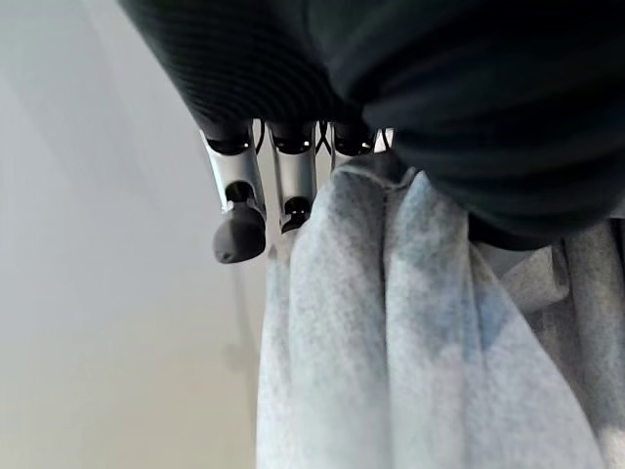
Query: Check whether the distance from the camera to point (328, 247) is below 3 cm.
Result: Nope
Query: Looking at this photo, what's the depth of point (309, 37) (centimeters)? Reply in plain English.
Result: In this image, the depth of point (309, 37) is roughly 6.0 cm.
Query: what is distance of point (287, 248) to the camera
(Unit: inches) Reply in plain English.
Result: In this image, the depth of point (287, 248) is roughly 3.8 in.
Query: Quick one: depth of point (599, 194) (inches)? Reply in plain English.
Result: The distance between the lens and point (599, 194) is 2.2 in.
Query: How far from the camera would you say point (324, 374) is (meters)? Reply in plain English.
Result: The depth of point (324, 374) is 0.065 m.
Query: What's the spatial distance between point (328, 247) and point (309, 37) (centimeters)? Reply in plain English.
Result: In the real scene, point (328, 247) and point (309, 37) are separated by 4.3 cm, point to point.
